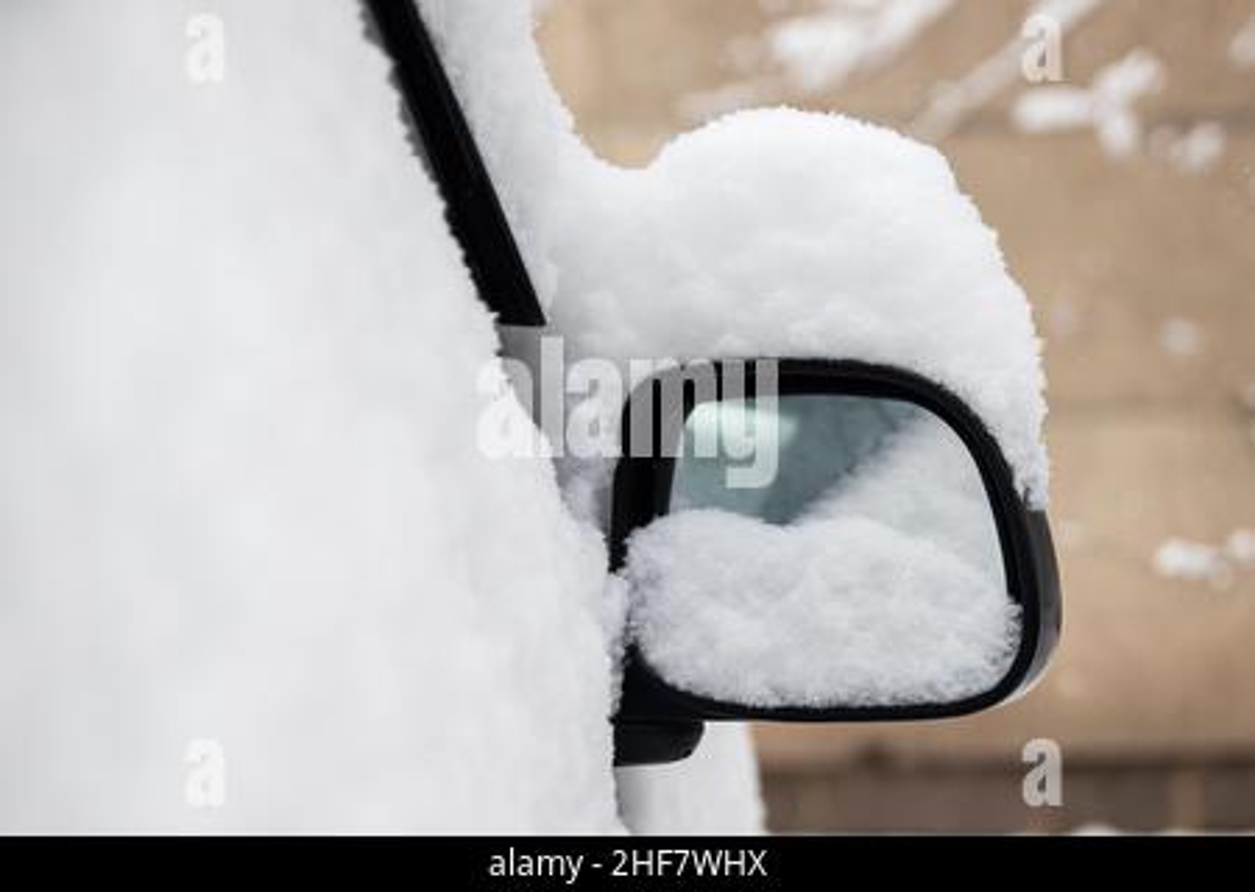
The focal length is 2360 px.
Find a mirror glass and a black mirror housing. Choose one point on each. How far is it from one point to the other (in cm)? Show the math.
Mirror glass: at (824, 558), depth ≈ 118.3 cm
Black mirror housing: at (651, 500), depth ≈ 118.4 cm
Gap in the image plane ≈ 9.1 cm
Depth gap = 118.4 - 118.3 = 0.1 cm
Distance = √(gap in the image plane² + depth gap²) = √(9.1² + 0.1²) = 9.1 cm
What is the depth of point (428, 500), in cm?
102.0
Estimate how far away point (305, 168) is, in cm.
101.8
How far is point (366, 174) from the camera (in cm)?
106.6
